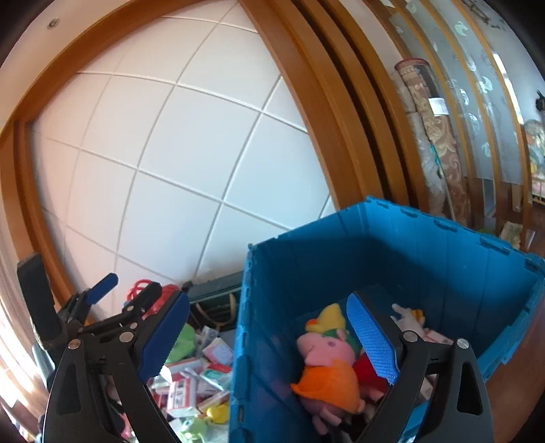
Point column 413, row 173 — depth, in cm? Close to 75.4 cm.
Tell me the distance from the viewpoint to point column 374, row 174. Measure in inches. Looks like 28.9 in.
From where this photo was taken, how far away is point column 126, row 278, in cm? The camera is 85.9 cm from point column 126, row 278.
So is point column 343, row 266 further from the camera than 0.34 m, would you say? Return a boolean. true
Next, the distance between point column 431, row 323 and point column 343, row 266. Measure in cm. Just about 33.0 cm.
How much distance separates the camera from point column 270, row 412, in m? Point column 270, row 412 sits about 0.174 m away.
